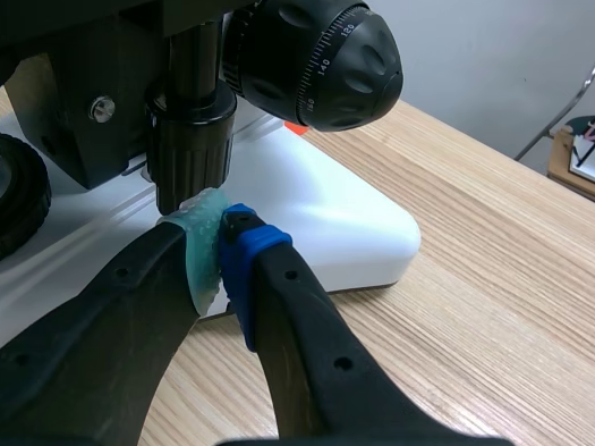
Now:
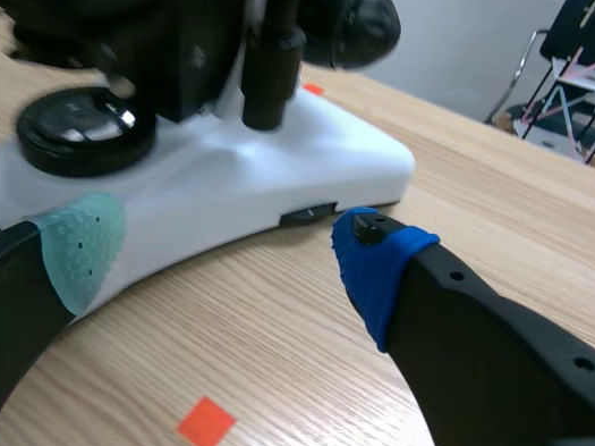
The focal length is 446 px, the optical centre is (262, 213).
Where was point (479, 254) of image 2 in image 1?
[492, 365]
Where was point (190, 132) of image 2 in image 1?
[99, 203]
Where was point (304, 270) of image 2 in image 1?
[252, 375]
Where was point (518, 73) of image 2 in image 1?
[588, 81]
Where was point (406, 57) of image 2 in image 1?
[459, 53]
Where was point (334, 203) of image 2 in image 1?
hidden
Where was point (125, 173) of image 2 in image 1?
out of view
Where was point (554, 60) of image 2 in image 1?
out of view
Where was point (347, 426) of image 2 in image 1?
out of view
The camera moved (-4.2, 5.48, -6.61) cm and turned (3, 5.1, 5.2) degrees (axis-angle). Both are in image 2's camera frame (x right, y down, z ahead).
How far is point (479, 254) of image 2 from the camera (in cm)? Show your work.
Same point in image 1: (492, 365)
Lens distortion: small
Corrected for the turn = (492, 365) rotated by (-3, -5.1, -5.2) degrees = (461, 365)
Shift in y = 365 - 254 = 111 px
Pixels from centre = 365 - 213 = 152 px
Depth = (focal length * move down - pixels from centre * move ahead) / shift = (446 * 5.48 - 152 * (-6.61)) / 111 = (2444.08 - (-1004.72)) / 111 = 3448.8 / 111 = 31.1 cm
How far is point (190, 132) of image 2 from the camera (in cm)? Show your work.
Same point in image 1: (99, 203)
Lens distortion: small
Corrected for the turn = (99, 203) rotated by (-3, -5.1, -5.2) degrees = (53, 244)
Shift in x = 53 - 190 = -137 px
Pixels from centre = 53 - 262 = -209 px
Depth = (focal length * move right - pixels from centre * move ahead) / shift = (446 * (-4.2) - (-209) * (-6.61)) / (-137) = (-1873.2 - 1381.49) / (-137) = -3254.69 / (-137) = 23.8 cm
